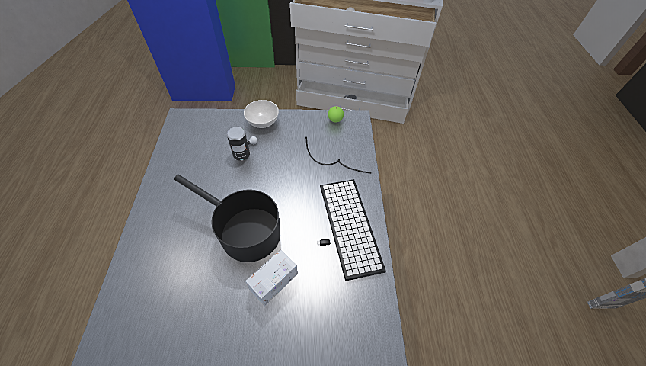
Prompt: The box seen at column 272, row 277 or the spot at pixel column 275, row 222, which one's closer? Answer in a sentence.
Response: Of the box seen at column 272, row 277 and the spot at pixel column 275, row 222, the one nearer the lens is the box seen at column 272, row 277.

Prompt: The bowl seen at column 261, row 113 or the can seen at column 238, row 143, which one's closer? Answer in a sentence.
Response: Of the bowl seen at column 261, row 113 and the can seen at column 238, row 143, the one nearer the lens is the can.

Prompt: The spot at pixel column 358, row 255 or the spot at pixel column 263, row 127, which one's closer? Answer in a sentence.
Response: Of the spot at pixel column 358, row 255 and the spot at pixel column 263, row 127, the one nearer the lens is the spot at pixel column 358, row 255.

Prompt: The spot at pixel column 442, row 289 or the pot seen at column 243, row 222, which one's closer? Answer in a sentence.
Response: Of the spot at pixel column 442, row 289 and the pot seen at column 243, row 222, the one nearer the lens is the pot seen at column 243, row 222.

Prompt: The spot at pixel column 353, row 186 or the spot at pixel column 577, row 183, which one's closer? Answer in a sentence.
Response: Of the spot at pixel column 353, row 186 and the spot at pixel column 577, row 183, the one nearer the lens is the spot at pixel column 353, row 186.

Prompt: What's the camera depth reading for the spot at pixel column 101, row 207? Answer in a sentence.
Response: The image puts the spot at pixel column 101, row 207 at a depth of 1.926 meters.

